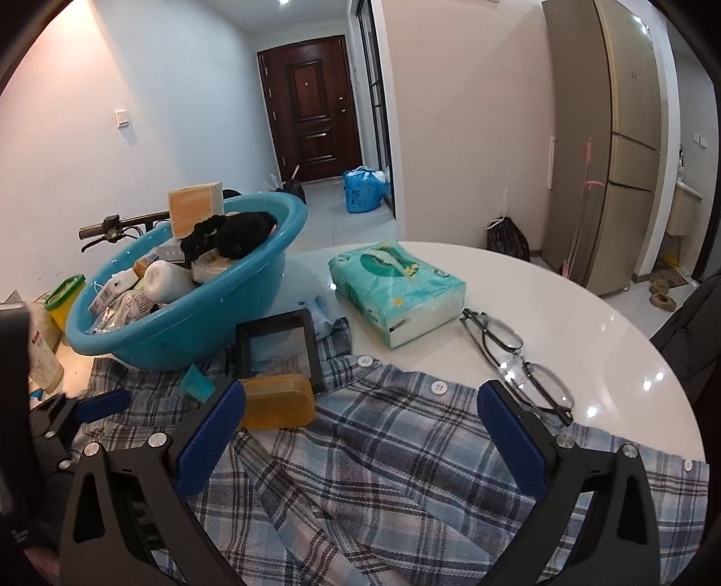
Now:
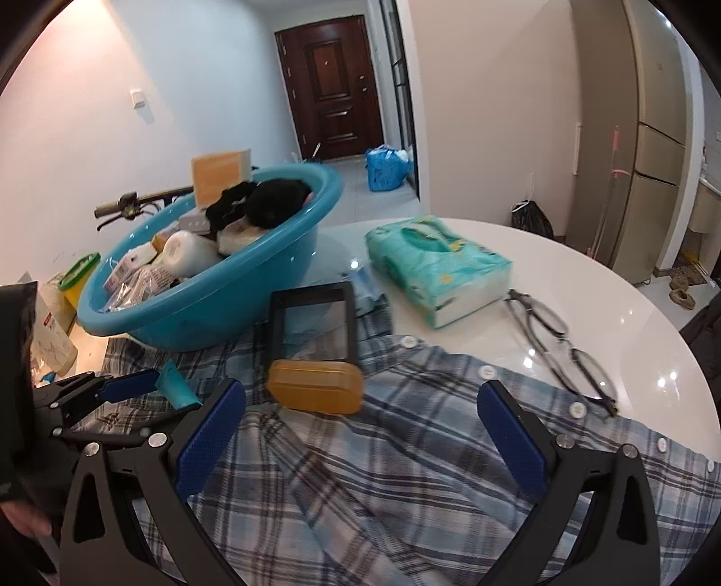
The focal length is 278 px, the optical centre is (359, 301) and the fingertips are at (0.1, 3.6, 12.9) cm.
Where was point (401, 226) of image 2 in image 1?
[362, 252]
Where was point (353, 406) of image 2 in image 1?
[310, 416]
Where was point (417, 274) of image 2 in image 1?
[372, 298]
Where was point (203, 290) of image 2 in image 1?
[179, 316]
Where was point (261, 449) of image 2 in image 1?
[231, 458]
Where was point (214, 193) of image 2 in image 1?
[188, 225]
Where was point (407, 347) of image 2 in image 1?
[363, 366]
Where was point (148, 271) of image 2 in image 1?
[130, 296]
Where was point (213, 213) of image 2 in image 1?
[187, 245]
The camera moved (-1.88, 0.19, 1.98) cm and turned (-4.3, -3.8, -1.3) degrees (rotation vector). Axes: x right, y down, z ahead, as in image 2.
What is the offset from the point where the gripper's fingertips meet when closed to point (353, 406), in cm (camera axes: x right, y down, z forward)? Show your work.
Match in image 1: (310, 416)
Lens distortion: too large to triangulate
Depth by eye ≈ 16.9 cm
Right of the camera ≈ -0.4 cm
Down from the camera ≈ 6.7 cm
From the fingertips = (right, down, depth) - fingertips = (-0.4, 6.7, 16.9) - (0.1, 3.6, 12.9) = (-0.5, 3.1, 4.0) cm
Between the fingers? no
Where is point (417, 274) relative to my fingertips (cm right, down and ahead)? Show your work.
Match in image 1: (372, 298)
Lens distortion: small
With the camera's turn undone = (372, 298) rotated by (4.3, 3.8, 1.3) degrees = (391, 278)
Parallax in x = 391 - 417 = -26 px
Pixels from centre = 391 - 359 = 32 px
Depth = (focal length · move right - pixels from centre · move ahead) / parallax = (278 · (-1.88) - 32 · 1.98) / (-26) = (-522.64 - 63.36) / (-26) = -586 / (-26) = 22.5 cm
Right of the camera = (x - centre x) · depth / focal length = (417 - 359) · 22.5 / 278 = 4.7 cm
Down from the camera = (y - centre y) · depth / focal length = (274 - 301) · 22.5 / 278 = -2.2 cm
From the fingertips = (right, down, depth) - fingertips = (4.7, -2.2, 22.5) - (0.1, 3.6, 12.9) = (4.6, -5.8, 9.6) cm
Between the fingers? no
